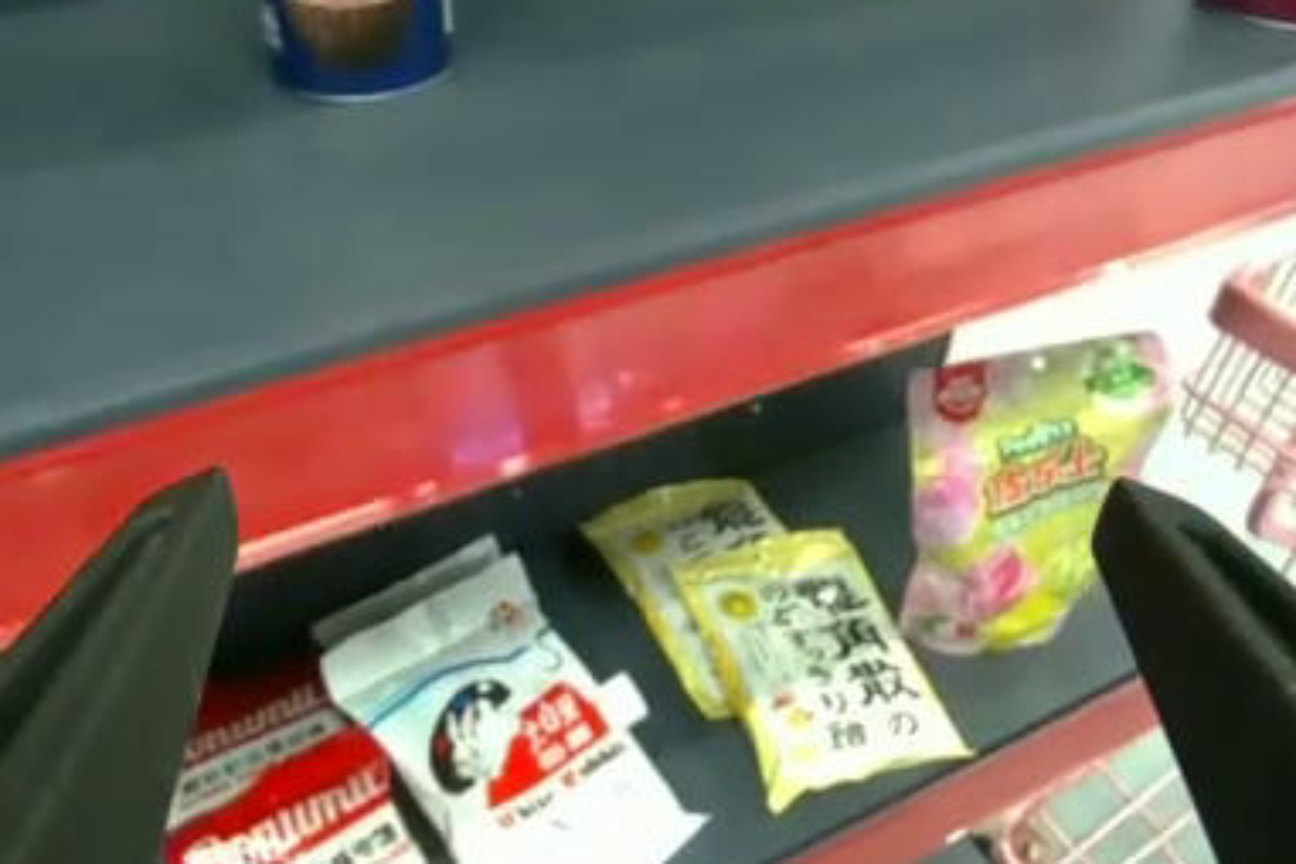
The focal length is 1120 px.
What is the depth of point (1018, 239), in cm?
34.3
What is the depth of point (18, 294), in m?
0.296
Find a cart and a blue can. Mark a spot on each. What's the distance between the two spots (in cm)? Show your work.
Cart: pixel (1062, 838), depth ≈ 108.1 cm
Blue can: pixel (314, 11), depth ≈ 36.4 cm
Gap across the image ≈ 70.9 cm
Depth gap = 108.1 − 36.4 = 71.7 cm
Straight-line distance = √(gap across the image² + depth gap²) = √(70.9² + 71.7²) = 100.8 cm
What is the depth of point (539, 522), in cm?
79.2
